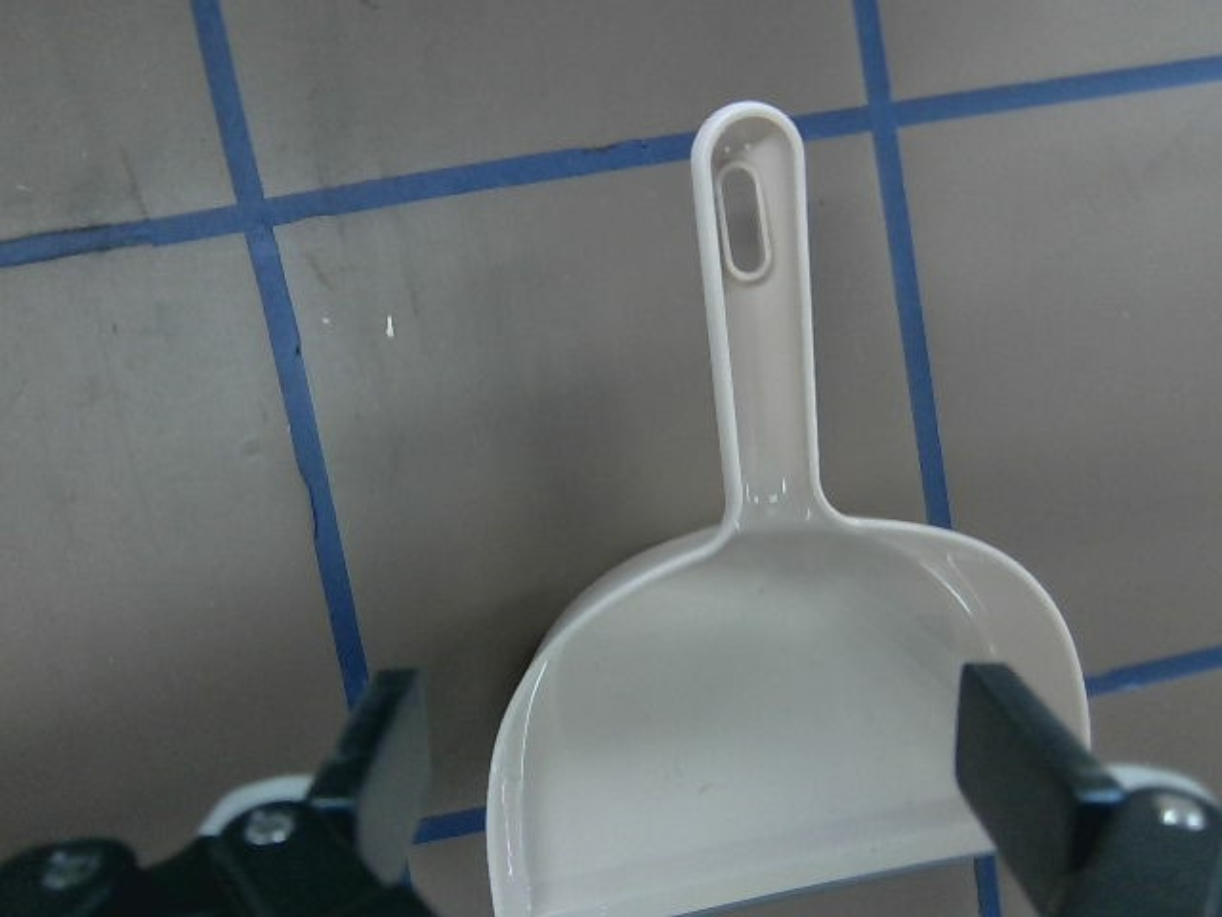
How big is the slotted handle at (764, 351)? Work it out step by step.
Actual span: about 14.8 cm
Endpoints: (742, 103), (780, 524)
Apparent span = sqrt((780 - 742)^2 + (524 - 103)^2) = 423 px
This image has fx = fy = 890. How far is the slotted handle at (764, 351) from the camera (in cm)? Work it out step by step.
Distance from the camera = focal length * actual span / apparent span = 890 * 14.8 / 423 = 31.1 cm
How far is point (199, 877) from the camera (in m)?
0.095
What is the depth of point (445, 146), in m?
0.328
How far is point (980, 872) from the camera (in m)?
0.377
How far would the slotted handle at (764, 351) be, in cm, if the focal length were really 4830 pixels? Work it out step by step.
Distance from the camera = focal length * actual span / apparent span = 4830 * 14.8 / 423 = 169.0 cm
